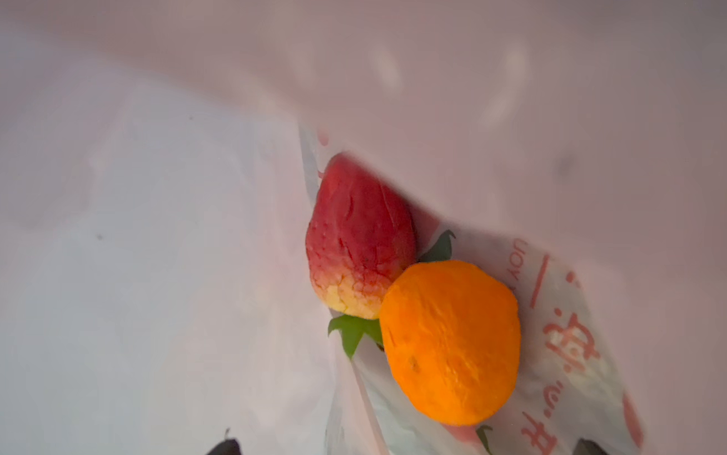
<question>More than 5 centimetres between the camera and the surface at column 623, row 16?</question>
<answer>Yes</answer>
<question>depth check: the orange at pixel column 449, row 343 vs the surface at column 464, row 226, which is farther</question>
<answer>The surface at column 464, row 226</answer>
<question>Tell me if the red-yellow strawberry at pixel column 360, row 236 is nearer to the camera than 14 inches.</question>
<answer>Yes</answer>
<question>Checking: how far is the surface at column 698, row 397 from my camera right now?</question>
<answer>Around 9.0 centimetres</answer>
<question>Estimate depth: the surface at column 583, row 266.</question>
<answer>Around 11.1 centimetres</answer>
